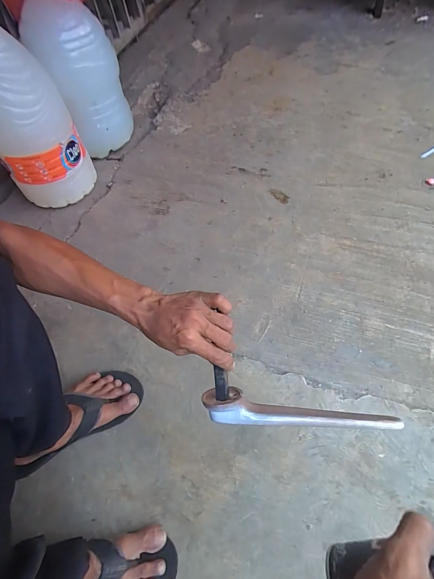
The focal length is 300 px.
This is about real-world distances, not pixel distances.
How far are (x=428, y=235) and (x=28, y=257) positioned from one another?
0.88m

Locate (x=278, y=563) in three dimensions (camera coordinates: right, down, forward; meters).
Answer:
(0.097, 0.433, 0.470)

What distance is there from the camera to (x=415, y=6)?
4.868 ft

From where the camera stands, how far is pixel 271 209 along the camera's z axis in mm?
840

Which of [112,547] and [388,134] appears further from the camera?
[388,134]

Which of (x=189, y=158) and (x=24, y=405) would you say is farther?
(x=189, y=158)

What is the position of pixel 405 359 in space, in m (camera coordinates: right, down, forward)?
(0.392, 0.144, 0.623)

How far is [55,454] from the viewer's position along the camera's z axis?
21.36 inches

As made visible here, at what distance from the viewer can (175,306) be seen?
0.39m

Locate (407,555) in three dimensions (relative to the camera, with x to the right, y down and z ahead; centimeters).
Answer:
(14.2, 19.9, 22.4)

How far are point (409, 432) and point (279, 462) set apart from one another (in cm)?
24.9

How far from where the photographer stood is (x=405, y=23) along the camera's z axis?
137.4 centimetres

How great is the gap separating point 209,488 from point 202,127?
3.375 ft

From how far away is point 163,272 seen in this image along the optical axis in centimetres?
75.3

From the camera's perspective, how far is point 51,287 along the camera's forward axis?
0.40 metres

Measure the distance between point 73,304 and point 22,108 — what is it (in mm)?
442

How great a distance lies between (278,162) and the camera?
36.52 inches

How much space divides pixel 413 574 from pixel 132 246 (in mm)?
759

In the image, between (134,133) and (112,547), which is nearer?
(112,547)

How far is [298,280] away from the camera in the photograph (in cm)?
72.5

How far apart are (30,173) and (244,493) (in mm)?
872

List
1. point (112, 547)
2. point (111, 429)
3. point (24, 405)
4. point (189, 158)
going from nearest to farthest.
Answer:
point (24, 405), point (112, 547), point (111, 429), point (189, 158)

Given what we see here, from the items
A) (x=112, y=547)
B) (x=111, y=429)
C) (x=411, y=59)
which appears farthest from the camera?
(x=411, y=59)
